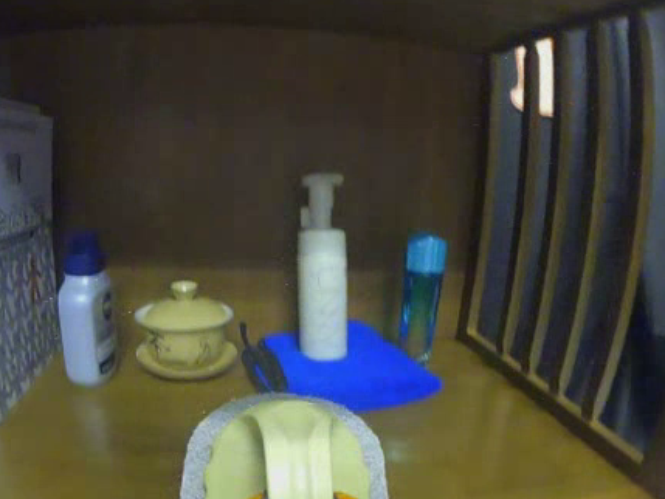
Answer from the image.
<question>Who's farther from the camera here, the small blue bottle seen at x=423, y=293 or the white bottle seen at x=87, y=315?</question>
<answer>The small blue bottle</answer>
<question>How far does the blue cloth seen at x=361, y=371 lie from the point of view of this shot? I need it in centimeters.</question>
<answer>39.9 cm</answer>
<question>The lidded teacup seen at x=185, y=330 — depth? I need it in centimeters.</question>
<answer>37.9 cm</answer>
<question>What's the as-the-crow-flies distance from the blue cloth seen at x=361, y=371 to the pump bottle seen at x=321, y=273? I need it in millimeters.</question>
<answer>99 mm</answer>
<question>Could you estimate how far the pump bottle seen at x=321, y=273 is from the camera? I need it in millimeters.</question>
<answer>427 mm</answer>
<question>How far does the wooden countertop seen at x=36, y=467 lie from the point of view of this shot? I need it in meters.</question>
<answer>0.269 m</answer>
